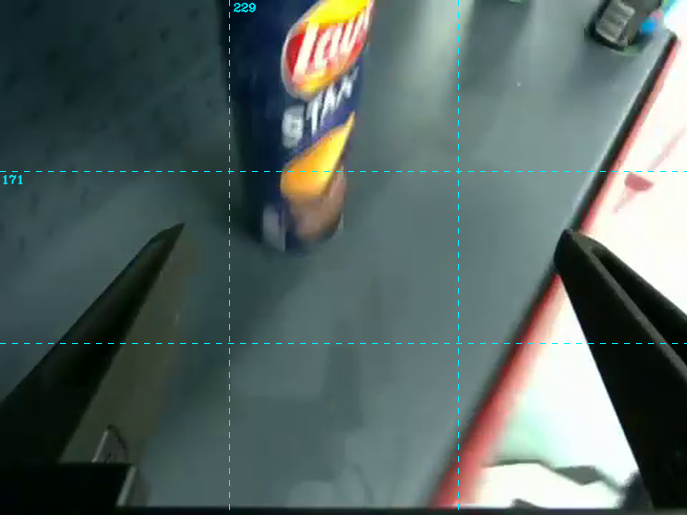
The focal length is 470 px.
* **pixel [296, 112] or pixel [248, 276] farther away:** pixel [248, 276]
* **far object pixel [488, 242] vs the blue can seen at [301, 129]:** pixel [488, 242]
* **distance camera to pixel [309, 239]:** 12.6 inches
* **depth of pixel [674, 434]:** 3.2 inches
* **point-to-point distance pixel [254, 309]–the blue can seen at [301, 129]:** 5.1 inches
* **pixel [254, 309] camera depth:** 12.1 inches
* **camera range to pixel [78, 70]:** 10.8 inches
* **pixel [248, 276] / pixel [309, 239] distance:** 1.9 inches
